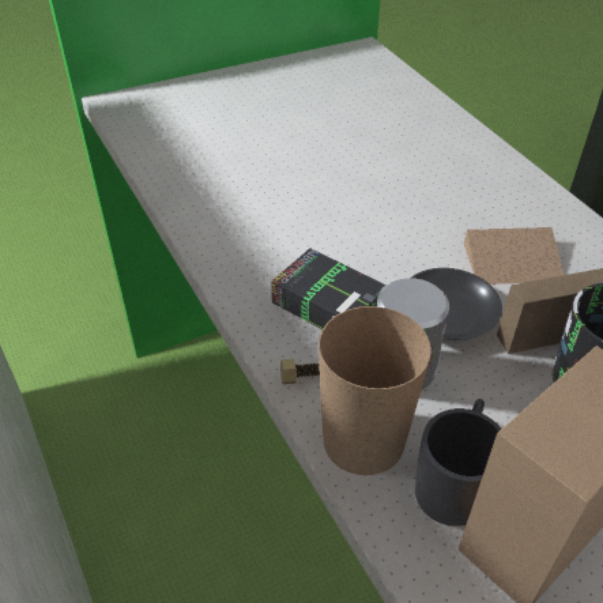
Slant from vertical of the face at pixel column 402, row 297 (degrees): 90
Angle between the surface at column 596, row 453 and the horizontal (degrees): 0
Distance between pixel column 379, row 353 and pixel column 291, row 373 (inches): 4.4
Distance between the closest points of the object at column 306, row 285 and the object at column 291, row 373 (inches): 2.1
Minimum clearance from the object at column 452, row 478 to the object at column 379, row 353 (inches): 0.7
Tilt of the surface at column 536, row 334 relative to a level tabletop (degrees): 90
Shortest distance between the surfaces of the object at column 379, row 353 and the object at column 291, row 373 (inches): 1.8
